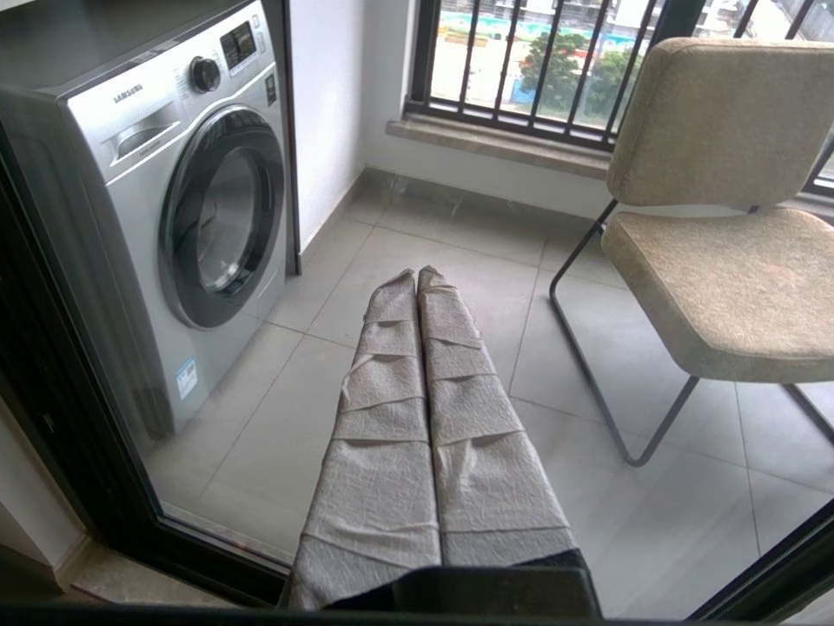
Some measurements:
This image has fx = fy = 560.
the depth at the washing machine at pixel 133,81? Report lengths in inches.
34.0
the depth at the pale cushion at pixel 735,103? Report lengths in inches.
50.7
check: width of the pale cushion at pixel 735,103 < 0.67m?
yep
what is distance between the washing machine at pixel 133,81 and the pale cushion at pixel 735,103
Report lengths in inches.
51.0
